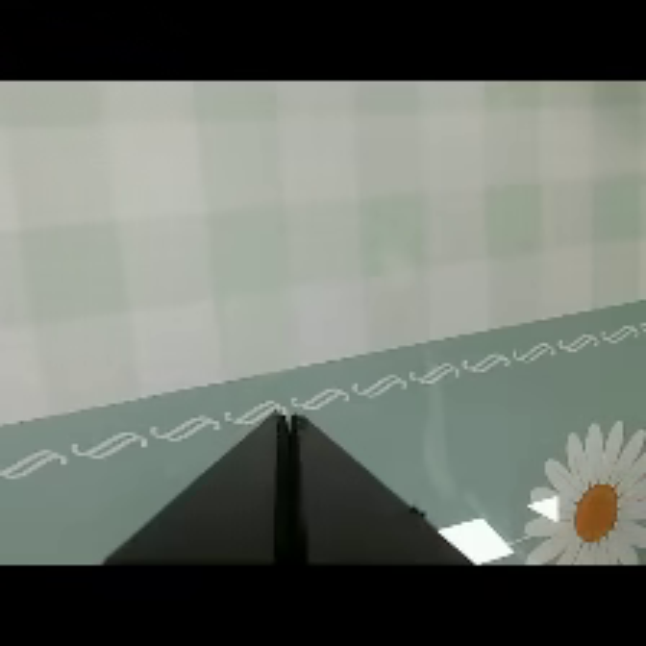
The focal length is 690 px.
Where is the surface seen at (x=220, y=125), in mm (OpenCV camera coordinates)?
(-36, -93, 308)

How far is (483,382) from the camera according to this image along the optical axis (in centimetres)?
39.2

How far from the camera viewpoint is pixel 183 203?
0.305m

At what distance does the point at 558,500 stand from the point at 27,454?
31.1 centimetres

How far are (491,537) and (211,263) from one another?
23.6 cm

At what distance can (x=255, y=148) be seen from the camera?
316mm

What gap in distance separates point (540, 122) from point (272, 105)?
161mm

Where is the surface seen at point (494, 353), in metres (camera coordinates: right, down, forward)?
(0.110, 0.011, 0.392)

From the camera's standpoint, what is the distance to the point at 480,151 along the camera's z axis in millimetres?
369

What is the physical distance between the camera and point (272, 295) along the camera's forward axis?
33.0 centimetres

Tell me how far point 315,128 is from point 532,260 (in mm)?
152

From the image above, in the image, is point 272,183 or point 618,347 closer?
point 272,183

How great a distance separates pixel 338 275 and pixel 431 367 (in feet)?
0.252

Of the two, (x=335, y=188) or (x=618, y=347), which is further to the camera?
(x=618, y=347)

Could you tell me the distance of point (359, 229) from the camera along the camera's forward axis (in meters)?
0.345

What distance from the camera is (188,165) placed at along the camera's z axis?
30.4 cm

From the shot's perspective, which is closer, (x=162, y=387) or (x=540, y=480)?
(x=162, y=387)

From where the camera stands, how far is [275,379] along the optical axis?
1.104 feet

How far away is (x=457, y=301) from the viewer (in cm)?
37.6

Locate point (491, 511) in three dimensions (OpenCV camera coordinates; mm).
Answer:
(112, 105, 407)

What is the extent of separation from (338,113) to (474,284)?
0.393 feet
